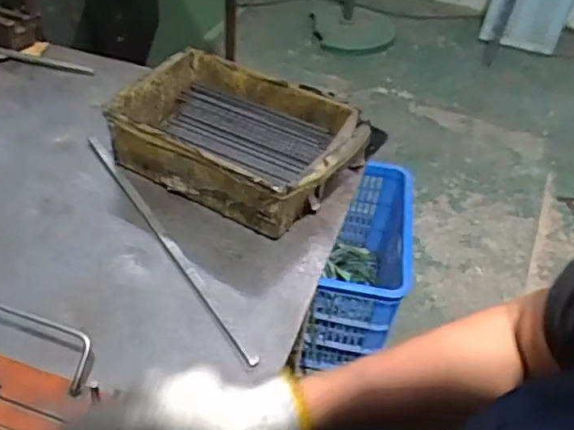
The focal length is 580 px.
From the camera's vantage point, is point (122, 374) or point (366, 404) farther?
point (122, 374)

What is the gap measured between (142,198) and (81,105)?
8.53 inches

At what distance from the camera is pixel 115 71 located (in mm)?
844

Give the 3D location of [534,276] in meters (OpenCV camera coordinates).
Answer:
(0.625, 0.157, 1.543)

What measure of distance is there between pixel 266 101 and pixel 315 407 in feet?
1.402

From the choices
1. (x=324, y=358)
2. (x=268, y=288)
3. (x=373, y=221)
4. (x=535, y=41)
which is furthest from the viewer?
(x=535, y=41)

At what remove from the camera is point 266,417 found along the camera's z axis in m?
0.343

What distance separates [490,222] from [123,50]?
1507mm

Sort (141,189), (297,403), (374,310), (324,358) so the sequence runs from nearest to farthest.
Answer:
(297,403)
(141,189)
(374,310)
(324,358)

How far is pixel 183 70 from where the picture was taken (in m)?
0.731

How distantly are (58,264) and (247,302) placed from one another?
0.190 meters

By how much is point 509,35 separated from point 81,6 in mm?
1569

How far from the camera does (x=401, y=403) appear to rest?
1.270 ft

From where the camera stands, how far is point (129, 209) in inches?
24.14

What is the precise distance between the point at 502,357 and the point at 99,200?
427 mm

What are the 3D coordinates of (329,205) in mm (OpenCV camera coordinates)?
(46, -10, 651)

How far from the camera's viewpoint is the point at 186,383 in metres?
0.354

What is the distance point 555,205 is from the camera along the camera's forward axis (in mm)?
1692

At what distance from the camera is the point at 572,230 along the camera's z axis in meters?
1.646

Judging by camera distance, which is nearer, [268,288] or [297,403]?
[297,403]

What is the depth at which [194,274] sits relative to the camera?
0.559 meters

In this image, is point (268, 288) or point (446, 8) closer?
point (268, 288)

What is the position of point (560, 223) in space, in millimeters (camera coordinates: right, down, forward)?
(743, 23, 1661)
